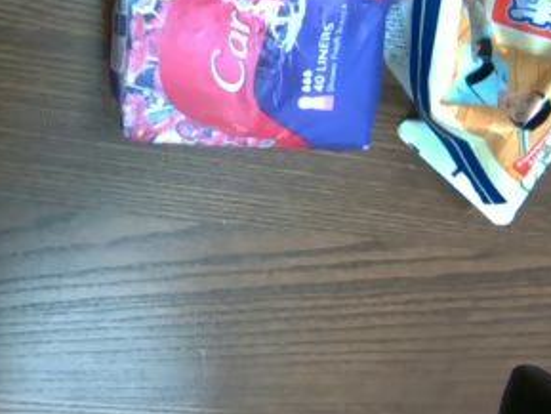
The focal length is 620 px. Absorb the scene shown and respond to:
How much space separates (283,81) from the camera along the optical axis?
267mm

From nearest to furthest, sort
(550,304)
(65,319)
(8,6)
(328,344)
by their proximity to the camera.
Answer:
1. (8,6)
2. (65,319)
3. (328,344)
4. (550,304)

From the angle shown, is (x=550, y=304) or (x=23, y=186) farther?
(x=550, y=304)

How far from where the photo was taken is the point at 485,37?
0.299 meters

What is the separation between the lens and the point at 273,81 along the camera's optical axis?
0.873ft

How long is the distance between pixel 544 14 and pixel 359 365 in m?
0.227

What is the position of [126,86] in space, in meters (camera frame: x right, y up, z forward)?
(-0.063, 0.051, 0.255)

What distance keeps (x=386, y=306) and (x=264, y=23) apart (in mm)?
207

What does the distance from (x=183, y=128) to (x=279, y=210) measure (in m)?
0.102

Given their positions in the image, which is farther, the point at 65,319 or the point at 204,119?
the point at 65,319

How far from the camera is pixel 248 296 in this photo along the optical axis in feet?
1.204

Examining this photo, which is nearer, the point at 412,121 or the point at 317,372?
the point at 412,121

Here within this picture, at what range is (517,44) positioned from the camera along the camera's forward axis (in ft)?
0.961

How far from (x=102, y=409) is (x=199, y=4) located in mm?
245

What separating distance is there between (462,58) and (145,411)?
262 millimetres

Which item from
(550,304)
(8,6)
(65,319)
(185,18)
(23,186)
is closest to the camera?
(185,18)

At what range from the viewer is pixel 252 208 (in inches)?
13.75

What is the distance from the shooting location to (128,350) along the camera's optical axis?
1.167ft

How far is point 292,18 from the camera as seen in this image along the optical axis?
0.258m

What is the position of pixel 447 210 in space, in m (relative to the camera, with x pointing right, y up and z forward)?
(0.098, -0.002, 0.386)

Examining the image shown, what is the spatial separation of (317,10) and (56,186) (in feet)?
0.519

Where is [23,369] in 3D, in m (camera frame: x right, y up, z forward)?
(-0.144, -0.094, 0.340)

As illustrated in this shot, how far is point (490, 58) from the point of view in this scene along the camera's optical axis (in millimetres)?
295
